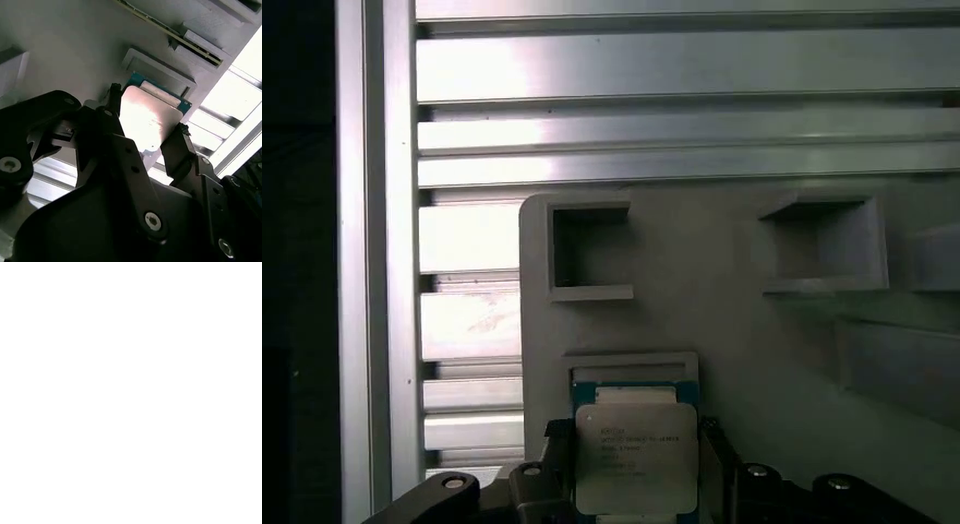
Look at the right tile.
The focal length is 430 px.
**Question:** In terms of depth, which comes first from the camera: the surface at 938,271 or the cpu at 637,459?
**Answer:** the cpu at 637,459

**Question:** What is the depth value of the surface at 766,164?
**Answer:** 0.20 meters

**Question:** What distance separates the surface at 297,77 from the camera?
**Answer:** 1.02 meters

